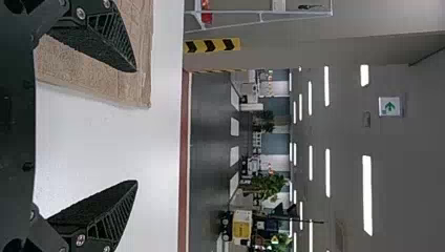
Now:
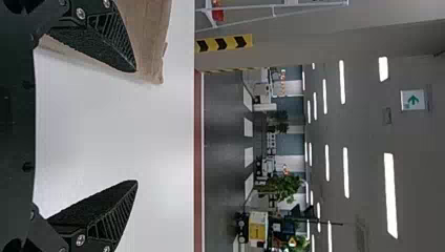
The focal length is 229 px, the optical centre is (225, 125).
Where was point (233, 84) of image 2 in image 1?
[221, 85]
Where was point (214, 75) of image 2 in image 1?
[202, 75]
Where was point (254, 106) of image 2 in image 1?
[241, 106]
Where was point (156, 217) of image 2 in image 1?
[143, 222]
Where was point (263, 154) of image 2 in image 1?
[249, 153]
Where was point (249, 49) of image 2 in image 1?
[236, 52]
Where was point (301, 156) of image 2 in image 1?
[286, 156]
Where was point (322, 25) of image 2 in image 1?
[307, 33]
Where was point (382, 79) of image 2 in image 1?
[363, 84]
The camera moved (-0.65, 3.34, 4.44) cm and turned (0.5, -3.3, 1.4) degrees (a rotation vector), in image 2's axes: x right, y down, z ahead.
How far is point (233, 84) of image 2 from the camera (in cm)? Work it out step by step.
Match in image 1: (221, 85)
Lens distortion: small
With the camera's turn undone = (221, 85) rotated by (-0.5, 3.3, -1.4) degrees = (233, 87)
Disparity in y = 87 − 84 = 3 px, too small to triangulate
Depth ≈ 550.8 cm
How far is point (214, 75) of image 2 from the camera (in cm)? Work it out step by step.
Match in image 1: (202, 75)
Lens distortion: small
With the camera's turn undone = (202, 75) rotated by (-0.5, 3.3, -1.4) degrees = (214, 78)
Disparity in y = 78 − 75 = 3 px, too small to triangulate
Depth ≈ 398.6 cm
